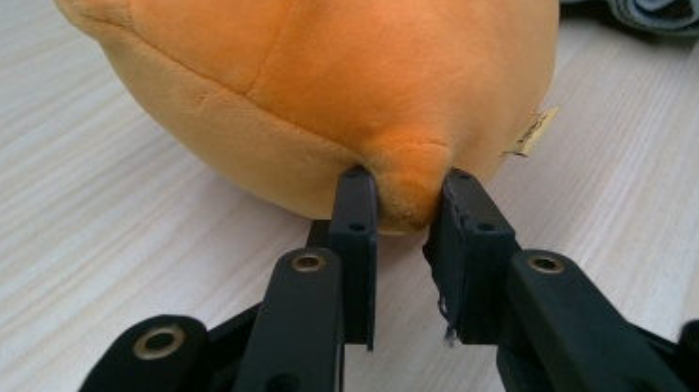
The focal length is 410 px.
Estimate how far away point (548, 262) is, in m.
0.071
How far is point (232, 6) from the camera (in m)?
0.097
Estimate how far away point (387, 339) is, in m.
0.128
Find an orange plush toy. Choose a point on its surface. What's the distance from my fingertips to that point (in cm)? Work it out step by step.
Where the fingertips would meet: pixel (404, 207), depth ~ 11.4 cm
Orange plush toy: pixel (317, 63), depth ~ 9.9 cm
Ahead = object depth - fingertip depth = 9.9 - 11.4 = -1.5 cm
Right of the fingertips ~ -2.2 cm
Down from the fingertips ~ -3.5 cm
Total distance = sqrt(ahead**2 + right**2 + down**2) = sqrt((-1.5)**2 + (-2.2)**2 + (-3.5)**2) = 4.4 cm
